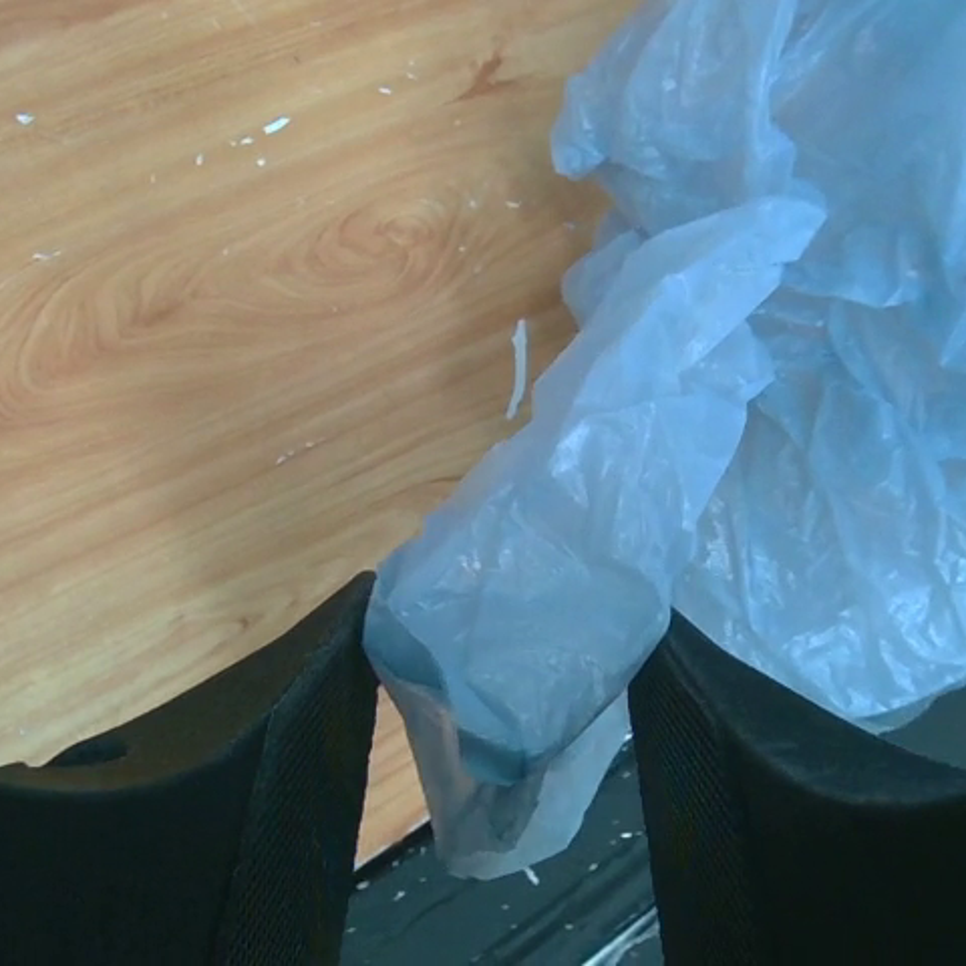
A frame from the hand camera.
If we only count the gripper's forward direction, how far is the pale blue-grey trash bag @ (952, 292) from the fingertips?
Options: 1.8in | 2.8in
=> 2.8in
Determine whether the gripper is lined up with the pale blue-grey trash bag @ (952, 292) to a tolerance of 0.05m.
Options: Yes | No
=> No
